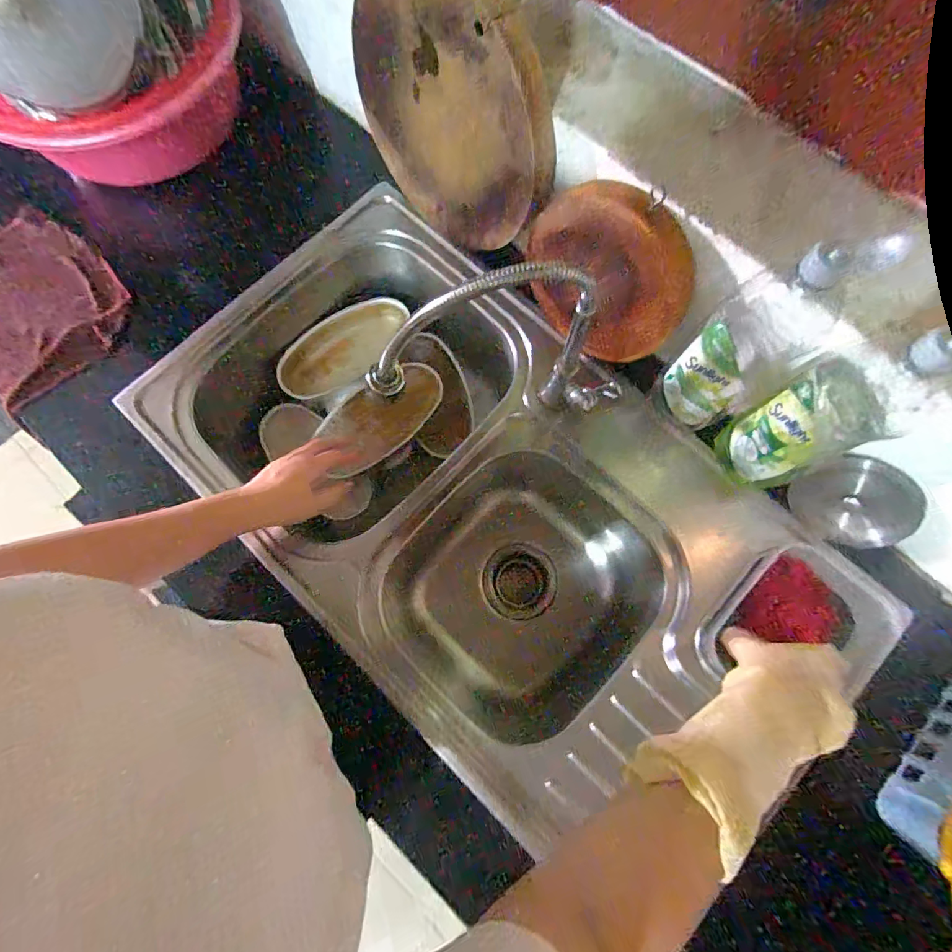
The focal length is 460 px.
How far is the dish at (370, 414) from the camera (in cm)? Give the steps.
Opposite edges: (329, 472), (442, 389)
Real span ≈ 20.6 cm
Apparent span = sqrt((442 - 329)^2 + (472 - 389)^2) = 140 px
Depth = focal length * real span / apparent span = 460 * 20.6 / 140 = 67.7 cm
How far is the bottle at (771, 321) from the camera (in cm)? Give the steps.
Opposite edges: (665, 371), (909, 254)
Real span ≈ 26.4 cm
Apparent span = sqrt((909 - 665)^2 + (371 - 254)^2) = 271 px
Depth = focal length * real span / apparent span = 460 * 26.4 / 271 = 44.8 cm
